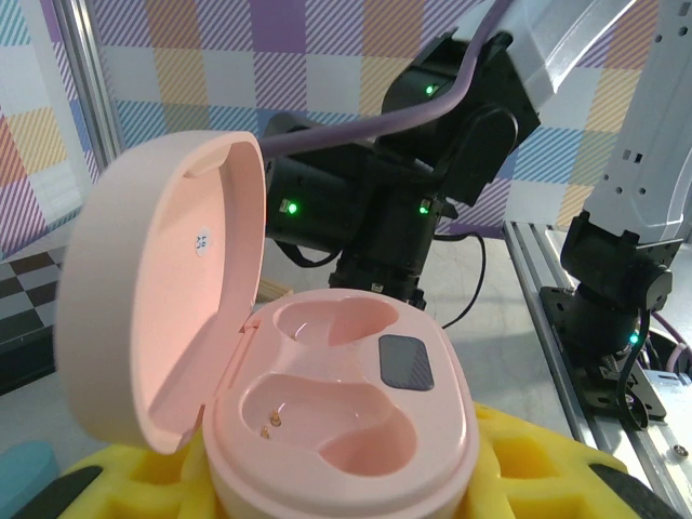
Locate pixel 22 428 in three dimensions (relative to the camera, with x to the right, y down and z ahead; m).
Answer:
(-0.268, 0.141, 0.354)

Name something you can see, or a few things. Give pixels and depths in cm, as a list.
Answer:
- open pink case (341, 433): 7.4 cm

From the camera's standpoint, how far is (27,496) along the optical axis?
0.962 ft

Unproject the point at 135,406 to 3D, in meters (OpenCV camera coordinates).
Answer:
(-0.029, 0.021, 0.060)

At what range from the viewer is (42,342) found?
0.39 m

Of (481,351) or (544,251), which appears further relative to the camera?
(544,251)

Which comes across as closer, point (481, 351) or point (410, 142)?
point (410, 142)

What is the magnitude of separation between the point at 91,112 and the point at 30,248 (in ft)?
0.90

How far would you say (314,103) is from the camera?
2.304 feet

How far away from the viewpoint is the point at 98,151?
2.567 feet

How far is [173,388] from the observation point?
8.5 centimetres

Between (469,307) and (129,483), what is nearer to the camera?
(129,483)

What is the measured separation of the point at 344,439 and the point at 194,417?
0.03 metres

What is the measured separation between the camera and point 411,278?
273 mm

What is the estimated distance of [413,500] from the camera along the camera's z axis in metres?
0.06

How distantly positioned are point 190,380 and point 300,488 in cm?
3.8

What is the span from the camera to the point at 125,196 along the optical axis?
0.06 metres

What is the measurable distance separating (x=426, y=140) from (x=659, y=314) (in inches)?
18.60
